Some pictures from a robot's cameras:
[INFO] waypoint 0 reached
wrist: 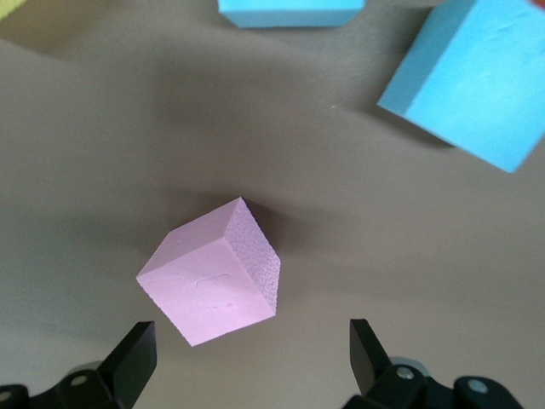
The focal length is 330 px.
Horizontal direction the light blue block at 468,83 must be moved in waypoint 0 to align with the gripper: left.
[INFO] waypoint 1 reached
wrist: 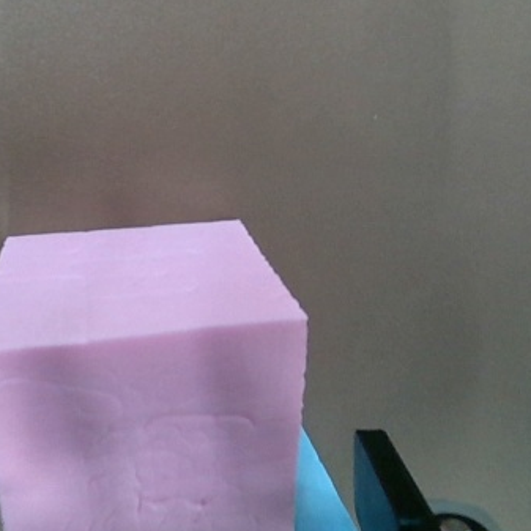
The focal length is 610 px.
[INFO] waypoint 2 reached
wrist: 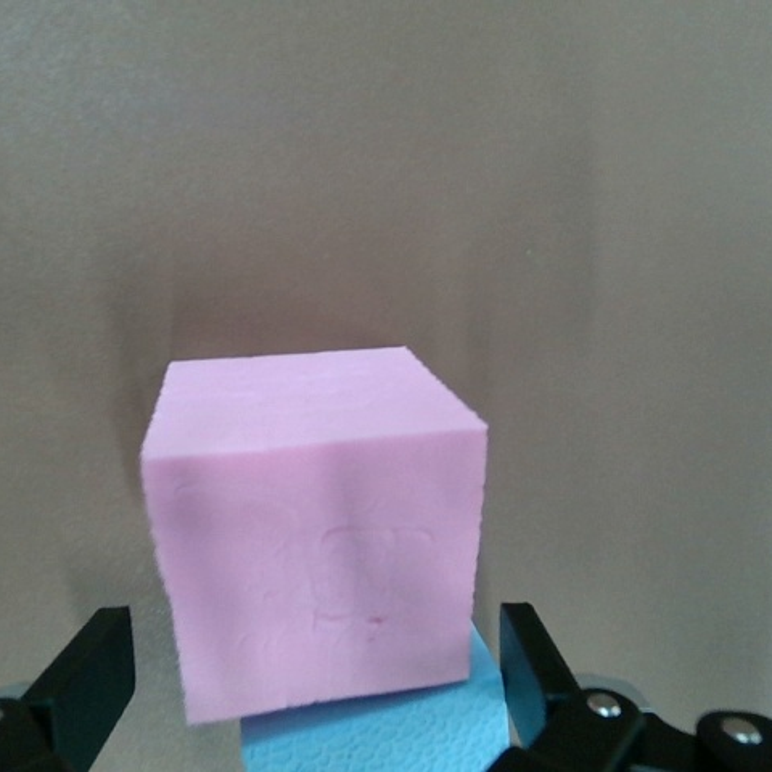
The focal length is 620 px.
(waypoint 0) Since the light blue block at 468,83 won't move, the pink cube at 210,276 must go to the right in the image to meet it.
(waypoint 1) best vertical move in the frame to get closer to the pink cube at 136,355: up
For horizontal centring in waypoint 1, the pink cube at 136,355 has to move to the right.
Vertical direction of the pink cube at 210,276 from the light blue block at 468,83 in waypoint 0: down
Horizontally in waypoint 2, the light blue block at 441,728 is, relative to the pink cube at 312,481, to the right.
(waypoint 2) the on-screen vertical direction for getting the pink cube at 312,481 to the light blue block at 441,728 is down
